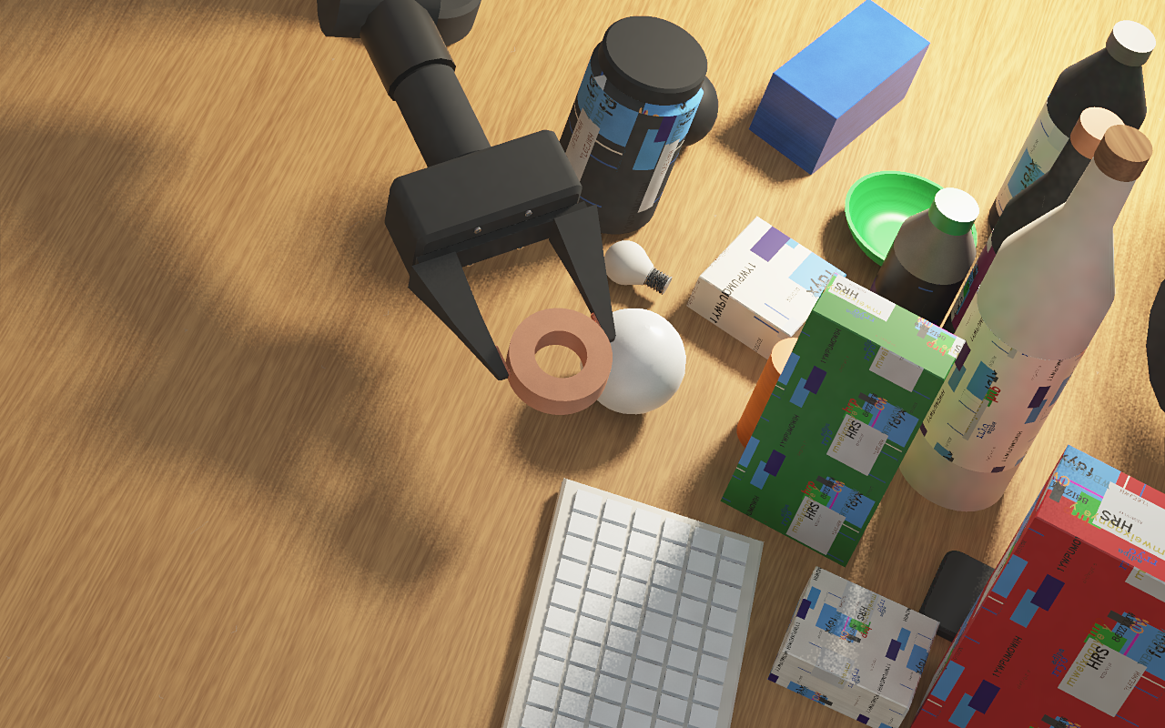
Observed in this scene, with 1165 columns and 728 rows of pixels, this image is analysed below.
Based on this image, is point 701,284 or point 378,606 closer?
point 378,606

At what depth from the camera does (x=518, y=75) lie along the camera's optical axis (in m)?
2.292

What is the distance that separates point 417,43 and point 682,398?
284 mm

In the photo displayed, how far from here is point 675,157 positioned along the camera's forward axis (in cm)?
218.1

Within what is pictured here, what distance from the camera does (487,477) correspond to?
2045 millimetres

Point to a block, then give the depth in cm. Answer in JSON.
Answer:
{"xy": [838, 85], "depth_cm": 228.7}

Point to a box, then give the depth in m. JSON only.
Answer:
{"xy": [761, 288], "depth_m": 2.175}

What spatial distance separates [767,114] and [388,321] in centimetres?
34.8

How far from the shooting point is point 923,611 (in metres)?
2.058

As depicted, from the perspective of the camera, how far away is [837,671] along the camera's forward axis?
1.979 metres

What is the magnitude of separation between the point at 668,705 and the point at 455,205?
33.0 cm

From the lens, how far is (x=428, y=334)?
2.110m

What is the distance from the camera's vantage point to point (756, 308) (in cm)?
216.1

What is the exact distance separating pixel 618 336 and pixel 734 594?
0.180m

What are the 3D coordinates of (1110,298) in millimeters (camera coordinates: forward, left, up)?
(2016, -319, 39)

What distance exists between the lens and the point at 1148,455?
87.12 inches

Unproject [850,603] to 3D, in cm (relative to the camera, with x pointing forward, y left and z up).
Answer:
(201.6, -16.2, -14.5)

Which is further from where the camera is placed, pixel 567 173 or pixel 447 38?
pixel 447 38

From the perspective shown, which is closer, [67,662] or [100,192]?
[67,662]
